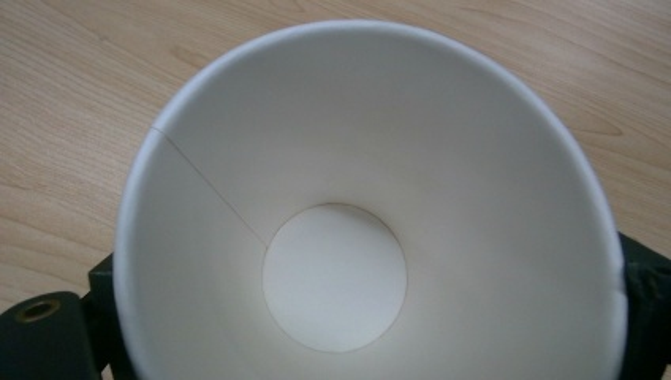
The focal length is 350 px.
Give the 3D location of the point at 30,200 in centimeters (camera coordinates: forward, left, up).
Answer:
(14.5, 12.9, -0.5)

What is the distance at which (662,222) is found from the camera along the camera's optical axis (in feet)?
0.558

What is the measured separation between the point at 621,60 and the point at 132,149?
27.5cm

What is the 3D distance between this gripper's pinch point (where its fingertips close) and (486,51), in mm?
145

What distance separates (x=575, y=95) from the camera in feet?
0.631

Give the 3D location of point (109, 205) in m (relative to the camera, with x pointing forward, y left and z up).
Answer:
(0.148, 0.097, -0.007)

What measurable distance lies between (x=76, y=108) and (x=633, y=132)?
28.8 cm

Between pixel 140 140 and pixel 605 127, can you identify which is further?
pixel 605 127

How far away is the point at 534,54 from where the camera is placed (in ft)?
0.656

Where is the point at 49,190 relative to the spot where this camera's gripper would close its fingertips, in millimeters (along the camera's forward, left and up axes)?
(35, 132, 6)

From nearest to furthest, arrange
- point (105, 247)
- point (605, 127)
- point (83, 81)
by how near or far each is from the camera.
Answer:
1. point (105, 247)
2. point (83, 81)
3. point (605, 127)

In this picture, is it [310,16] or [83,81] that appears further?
[310,16]

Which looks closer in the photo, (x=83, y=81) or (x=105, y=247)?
(x=105, y=247)

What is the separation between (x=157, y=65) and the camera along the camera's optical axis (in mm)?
173

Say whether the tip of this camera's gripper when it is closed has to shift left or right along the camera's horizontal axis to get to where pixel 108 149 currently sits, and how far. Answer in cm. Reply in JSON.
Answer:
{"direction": "left", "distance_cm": 11.2}

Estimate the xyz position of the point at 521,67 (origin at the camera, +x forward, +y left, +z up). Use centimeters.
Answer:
(19.6, -10.7, 7.0)

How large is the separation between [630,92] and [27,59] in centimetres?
32.3

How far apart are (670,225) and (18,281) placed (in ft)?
0.963

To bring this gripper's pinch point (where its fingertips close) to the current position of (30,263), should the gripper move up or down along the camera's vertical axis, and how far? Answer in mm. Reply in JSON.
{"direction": "down", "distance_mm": 23}

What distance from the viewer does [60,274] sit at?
137 millimetres

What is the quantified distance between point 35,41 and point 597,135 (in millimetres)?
296

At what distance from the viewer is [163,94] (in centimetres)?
16.8

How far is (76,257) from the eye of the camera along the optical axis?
13.9 cm

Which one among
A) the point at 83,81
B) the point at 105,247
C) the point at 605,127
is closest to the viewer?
the point at 105,247

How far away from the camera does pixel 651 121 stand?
0.191m

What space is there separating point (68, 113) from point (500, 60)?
0.226 m

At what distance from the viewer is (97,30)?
177 millimetres
